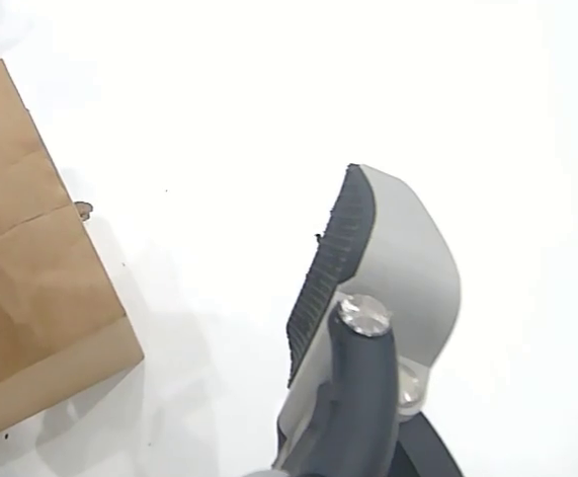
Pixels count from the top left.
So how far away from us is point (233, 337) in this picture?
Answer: About 223 millimetres.
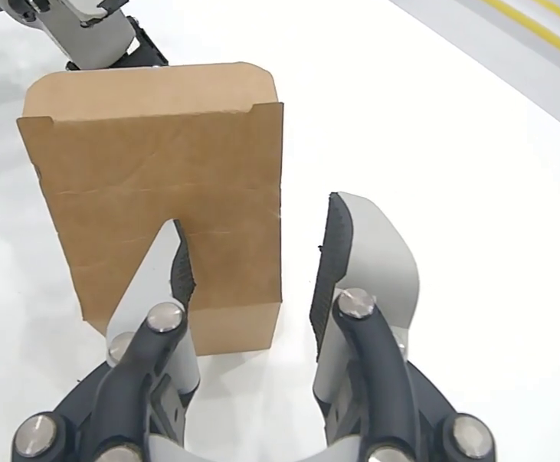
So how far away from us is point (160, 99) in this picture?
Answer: About 110 millimetres.
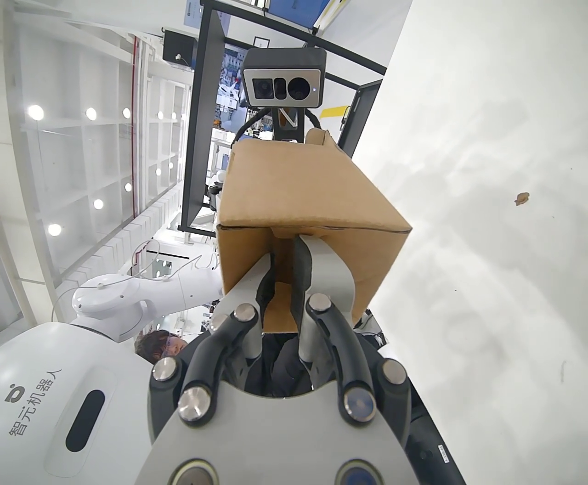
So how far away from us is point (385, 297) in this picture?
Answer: About 371 millimetres.
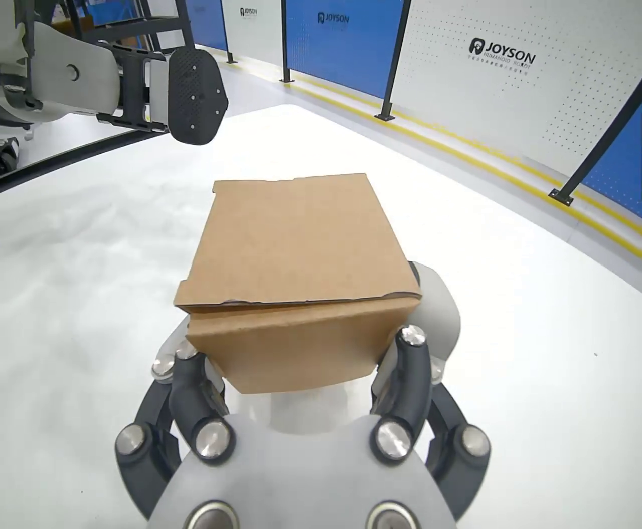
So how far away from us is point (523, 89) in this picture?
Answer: About 1272 millimetres.
